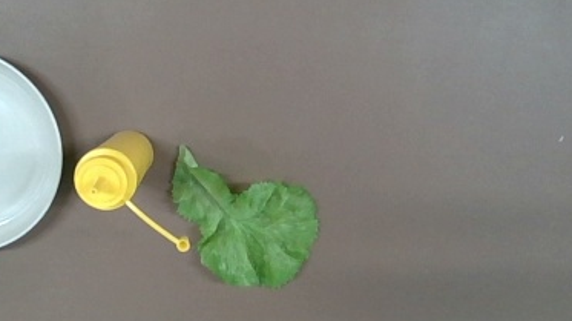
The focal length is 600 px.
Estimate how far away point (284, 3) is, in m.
0.558
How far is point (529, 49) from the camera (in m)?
0.569
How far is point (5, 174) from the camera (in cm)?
57.9
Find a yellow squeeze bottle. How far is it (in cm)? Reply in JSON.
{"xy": [108, 177], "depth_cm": 43.4}
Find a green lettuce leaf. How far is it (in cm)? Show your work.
Position in the image: (258, 231)
Endpoints: (175, 204), (310, 250)
Size in pixels = √((310 - 175)² + (250 - 204)²) = 143 px
Real size ≈ 14.2 cm
Distance from the camera = focal length · real size / size in pixels = 600 · 14.2 / 143 = 59.6 cm
